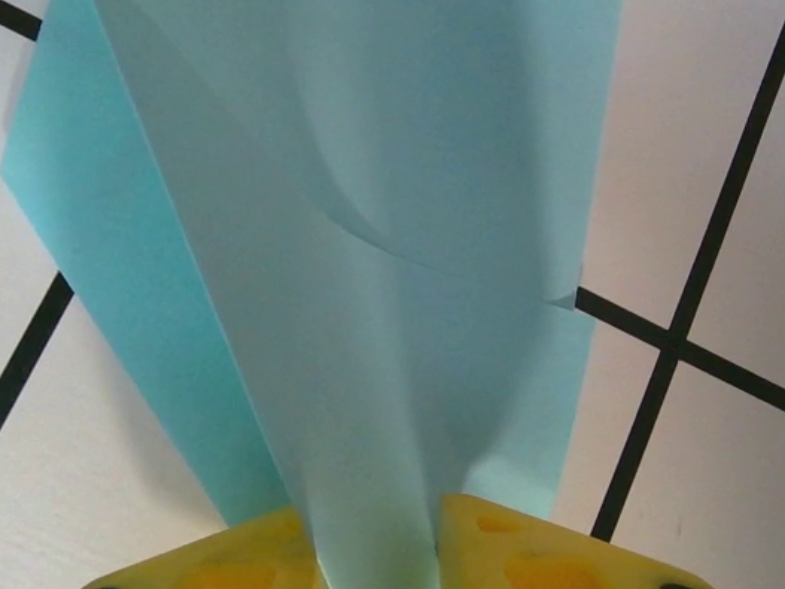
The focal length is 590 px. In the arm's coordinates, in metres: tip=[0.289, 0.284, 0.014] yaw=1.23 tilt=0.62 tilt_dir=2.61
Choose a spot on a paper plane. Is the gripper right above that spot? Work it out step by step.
Paper plane: at (344, 246)
Spot straight below the gripper: (385, 527)
Offset right in the image ≈ -0.006 m
Offset up in the image ≈ 0.046 m
Image right, in the arm's axes = (cos(yaw), sin(yaw)) = (cos(1.23), sin(1.23)) = (0.334, 0.942)
Image up, in the arm's axes = (-sin(yaw), cos(yaw)) = (-0.942, 0.334)
Move = offset right × image right + offset up × image up = -0.006 × (0.334, 0.942) + 0.046 × (-0.942, 0.334) = (-0.045, 0.010) m
Goal = tip + move = (0.289, 0.284) + (-0.045, 0.010) = (0.244, 0.294) m
Length of the move = √((-0.045)² + 0.010²) = 0.046 m
Lined up (within 0.02 m)? 0.046 ≥ 0.02, so no
